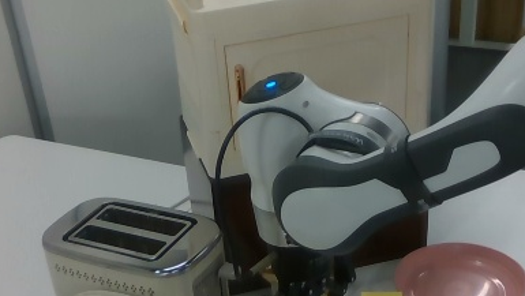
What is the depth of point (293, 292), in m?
0.96
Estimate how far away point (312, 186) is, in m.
0.74
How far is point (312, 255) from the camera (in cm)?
92.5
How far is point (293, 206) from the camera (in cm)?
75.4
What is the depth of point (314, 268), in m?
0.93
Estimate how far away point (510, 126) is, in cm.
65.4
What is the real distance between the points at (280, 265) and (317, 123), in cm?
18.6
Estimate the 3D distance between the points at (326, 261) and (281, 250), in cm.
5.5
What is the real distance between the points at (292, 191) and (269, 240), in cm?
17.0
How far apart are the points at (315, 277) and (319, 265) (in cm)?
1.6
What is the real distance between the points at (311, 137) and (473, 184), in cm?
20.1
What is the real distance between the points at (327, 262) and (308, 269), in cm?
2.7
